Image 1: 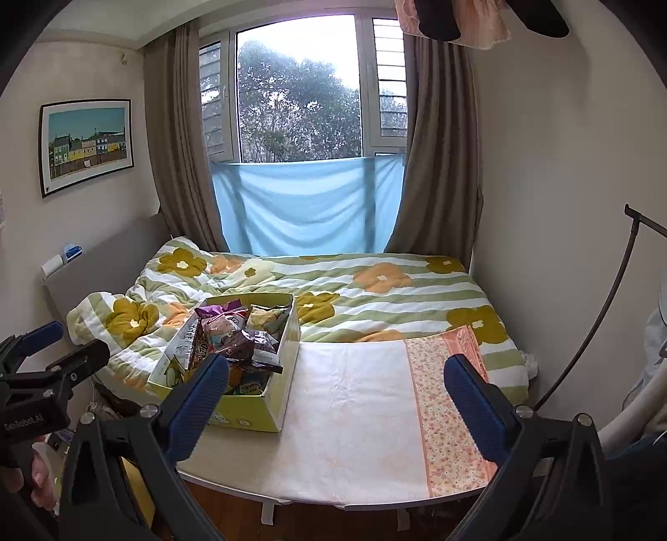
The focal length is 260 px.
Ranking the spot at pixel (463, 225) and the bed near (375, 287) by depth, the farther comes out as the spot at pixel (463, 225).
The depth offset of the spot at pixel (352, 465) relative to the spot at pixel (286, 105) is -1.04 m.
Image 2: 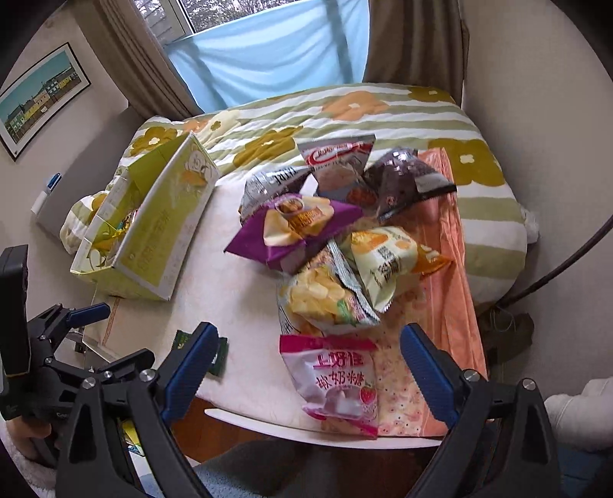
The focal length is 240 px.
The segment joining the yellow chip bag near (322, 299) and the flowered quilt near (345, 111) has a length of 0.92 m.
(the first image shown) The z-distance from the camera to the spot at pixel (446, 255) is 1.51 m.
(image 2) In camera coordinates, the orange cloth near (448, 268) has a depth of 0.22 m.
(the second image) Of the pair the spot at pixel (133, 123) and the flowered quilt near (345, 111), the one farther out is the spot at pixel (133, 123).
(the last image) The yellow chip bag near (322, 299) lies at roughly 0.21 m from the camera.
